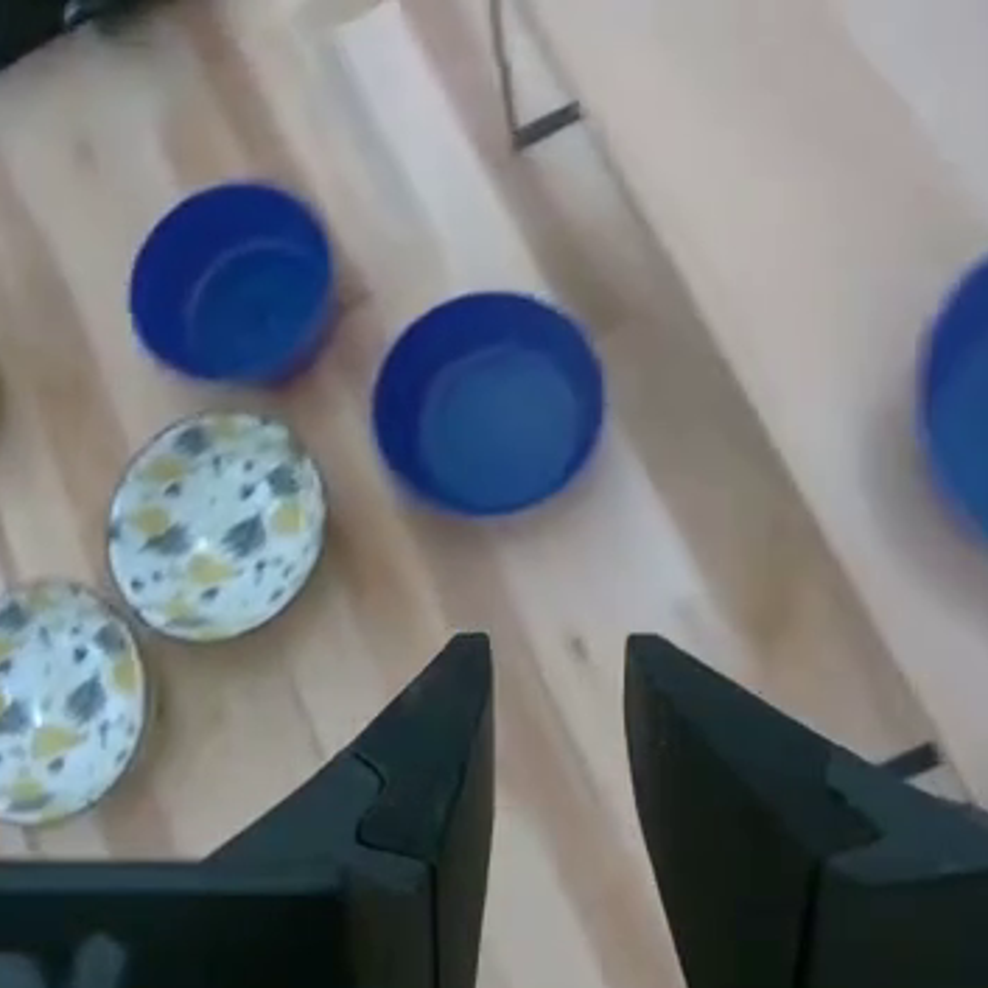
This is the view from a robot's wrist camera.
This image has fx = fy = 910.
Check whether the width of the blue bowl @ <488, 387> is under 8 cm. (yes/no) no
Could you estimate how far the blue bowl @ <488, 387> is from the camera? 51.4 cm
